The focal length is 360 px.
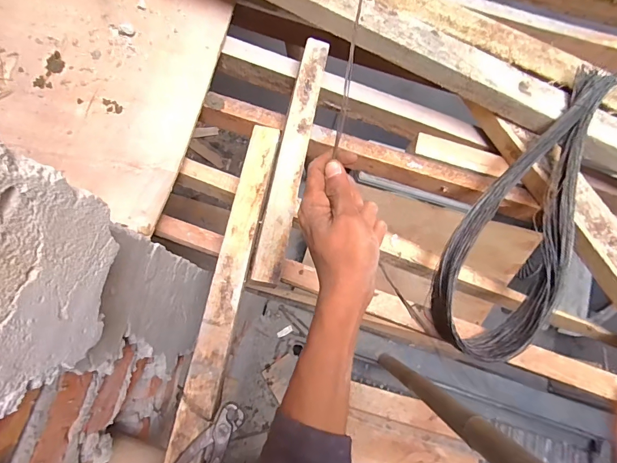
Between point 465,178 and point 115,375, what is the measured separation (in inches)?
20.79

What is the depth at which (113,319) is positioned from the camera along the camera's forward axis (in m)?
0.301

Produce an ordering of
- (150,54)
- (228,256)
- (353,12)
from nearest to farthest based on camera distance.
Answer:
(228,256), (353,12), (150,54)

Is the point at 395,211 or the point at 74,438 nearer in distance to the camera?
the point at 74,438

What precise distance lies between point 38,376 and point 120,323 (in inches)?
5.04

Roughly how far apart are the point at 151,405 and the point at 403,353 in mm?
1603

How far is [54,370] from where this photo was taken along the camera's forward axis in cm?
20.6

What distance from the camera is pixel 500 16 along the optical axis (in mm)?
659

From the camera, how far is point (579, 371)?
1.721 ft

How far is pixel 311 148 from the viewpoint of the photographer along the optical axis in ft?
1.818

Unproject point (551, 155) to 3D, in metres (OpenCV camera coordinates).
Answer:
(0.345, -0.109, 0.530)

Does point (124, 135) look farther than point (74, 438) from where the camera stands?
Yes

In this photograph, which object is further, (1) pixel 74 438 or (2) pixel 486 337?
(2) pixel 486 337

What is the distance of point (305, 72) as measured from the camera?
1.702ft

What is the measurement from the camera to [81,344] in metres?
0.226

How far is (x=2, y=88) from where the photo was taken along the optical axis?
511mm

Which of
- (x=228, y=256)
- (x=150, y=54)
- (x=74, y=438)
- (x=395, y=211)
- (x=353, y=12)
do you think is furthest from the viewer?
(x=395, y=211)

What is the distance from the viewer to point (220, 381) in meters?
0.413

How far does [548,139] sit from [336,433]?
46.2 cm

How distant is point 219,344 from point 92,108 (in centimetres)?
38.9

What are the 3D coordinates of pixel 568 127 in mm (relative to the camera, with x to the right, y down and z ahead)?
(345, -140, 495)

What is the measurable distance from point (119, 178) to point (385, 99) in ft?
1.386

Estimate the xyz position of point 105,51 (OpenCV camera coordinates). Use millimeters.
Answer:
(-316, -279, 542)
